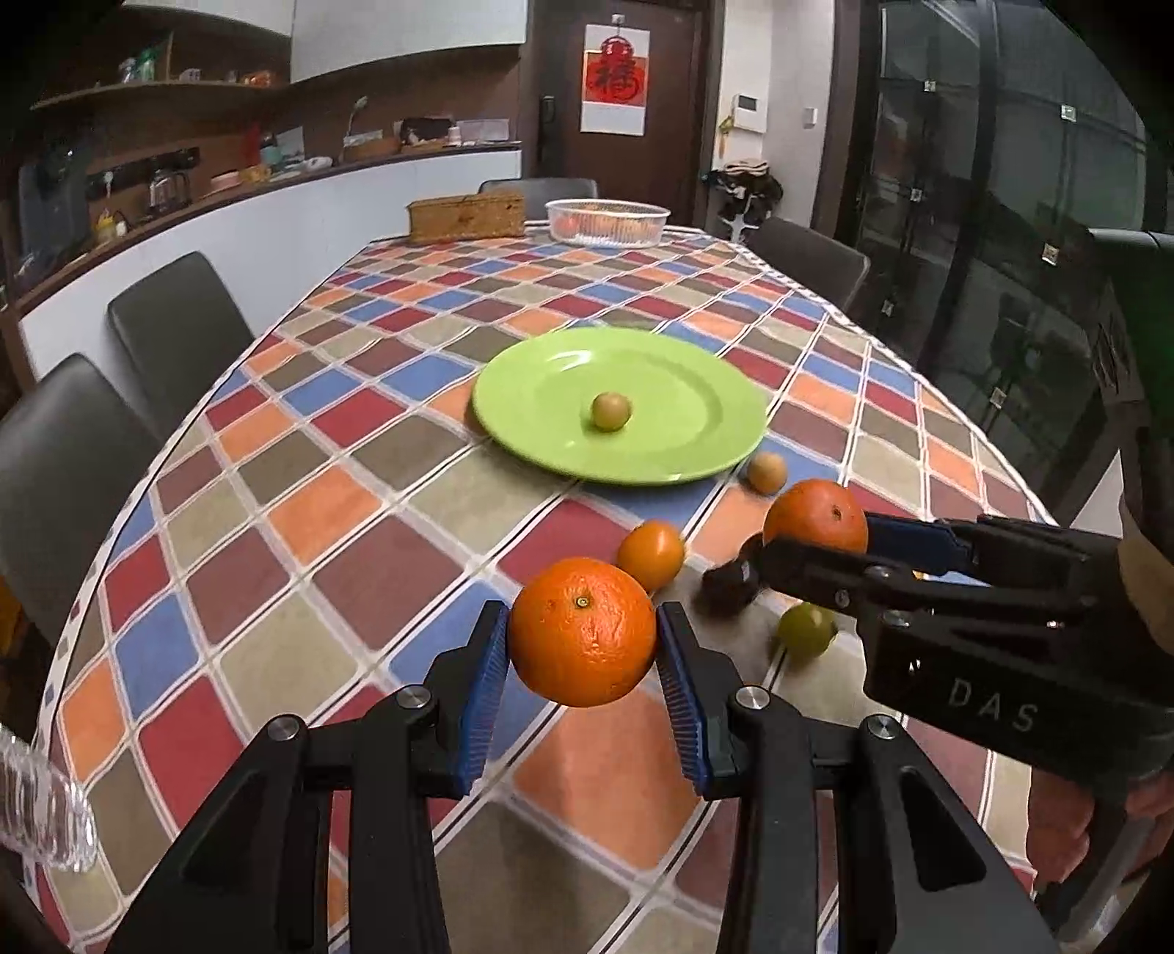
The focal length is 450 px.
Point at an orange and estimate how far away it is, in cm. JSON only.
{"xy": [581, 632], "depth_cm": 9.6}
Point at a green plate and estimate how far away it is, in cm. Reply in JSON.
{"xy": [679, 410], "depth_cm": 32.9}
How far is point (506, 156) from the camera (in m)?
1.437
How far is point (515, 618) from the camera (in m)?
0.104
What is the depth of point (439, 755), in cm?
6.4
